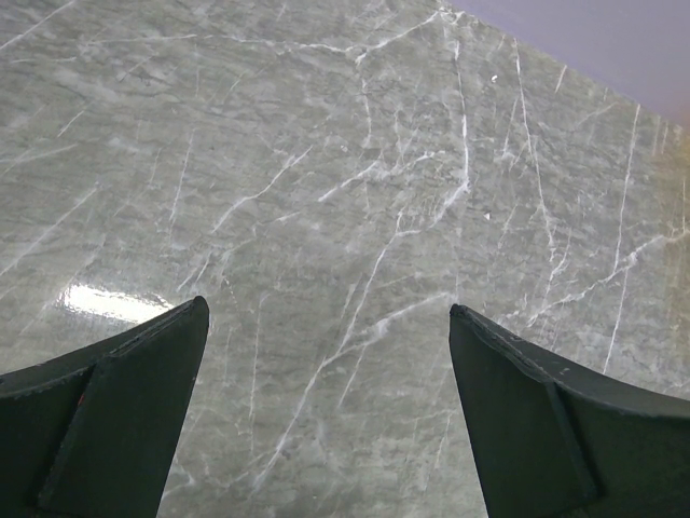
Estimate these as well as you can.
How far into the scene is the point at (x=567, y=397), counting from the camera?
7.4 cm.
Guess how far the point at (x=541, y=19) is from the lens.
55.1 cm.
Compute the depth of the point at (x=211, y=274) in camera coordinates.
34.5 cm.
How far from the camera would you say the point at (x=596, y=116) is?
60.1 cm.
